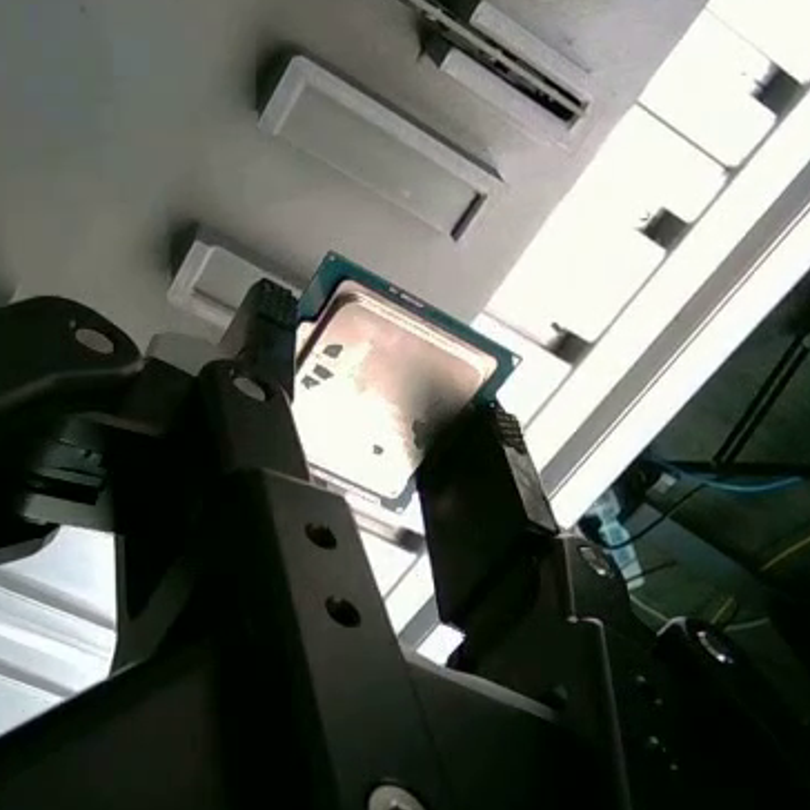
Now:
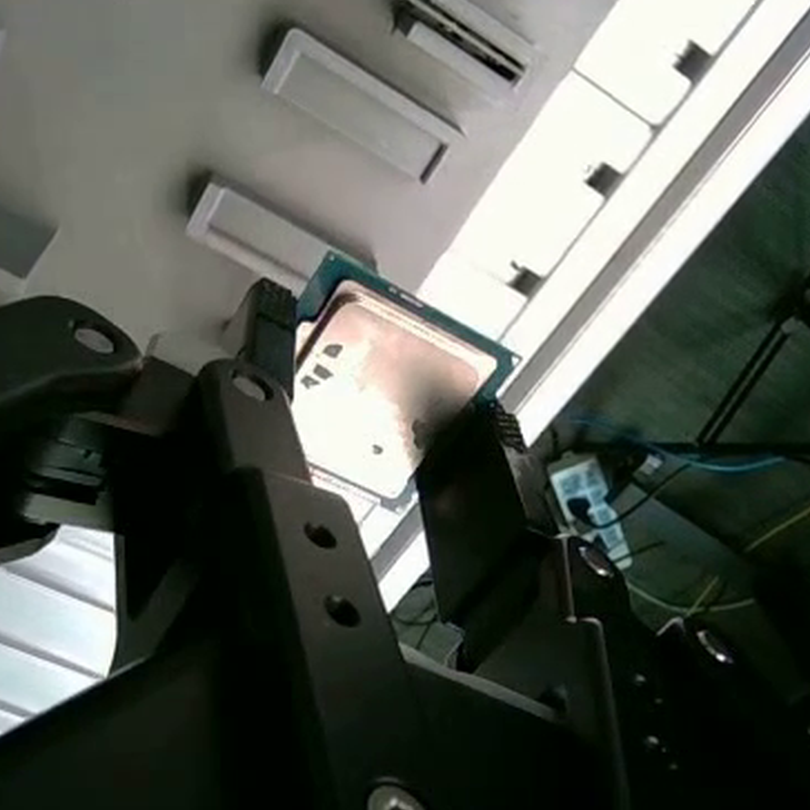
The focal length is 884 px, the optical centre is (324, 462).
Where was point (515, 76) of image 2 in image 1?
[571, 115]
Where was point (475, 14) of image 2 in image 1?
[523, 39]
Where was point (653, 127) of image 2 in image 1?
[728, 170]
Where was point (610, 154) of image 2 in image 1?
[675, 201]
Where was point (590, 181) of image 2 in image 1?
[648, 230]
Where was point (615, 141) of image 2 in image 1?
[682, 186]
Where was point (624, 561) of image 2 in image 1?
[636, 580]
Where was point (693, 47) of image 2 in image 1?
[778, 73]
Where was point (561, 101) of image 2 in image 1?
[621, 140]
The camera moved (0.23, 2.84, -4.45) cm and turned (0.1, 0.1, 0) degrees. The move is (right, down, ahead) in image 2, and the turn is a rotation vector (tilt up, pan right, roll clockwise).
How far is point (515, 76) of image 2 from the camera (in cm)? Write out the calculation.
Same point in image 1: (571, 115)
Lens distortion: small
Corrected for the turn = (571, 115) rotated by (-0.1, -0.1, 0) degrees = (569, 117)
Disparity in x = 569 - 515 = 54 px
Pixels from centre = 569 - 324 = 245 px
Depth = (focal length * move right - pixels from centre * move ahead) / disparity = (884 * 0.23 - 245 * (-4.45)) / 54 = (203.32 - (-1090.25)) / 54 = 1293.57 / 54 = 24.0 cm
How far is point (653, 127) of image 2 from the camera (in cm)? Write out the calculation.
Same point in image 1: (728, 170)
Lens distortion: small
Corrected for the turn = (728, 170) rotated by (-0.1, -0.1, 0) degrees = (726, 172)
Disparity in x = 726 - 653 = 73 px
Pixels from centre = 726 - 324 = 402 px
Depth = (focal length * move right - pixels from centre * move ahead) / disparity = (884 * 0.23 - 402 * (-4.45)) / 73 = (203.32 - (-1788.9)) / 73 = 1992.22 / 73 = 27.3 cm
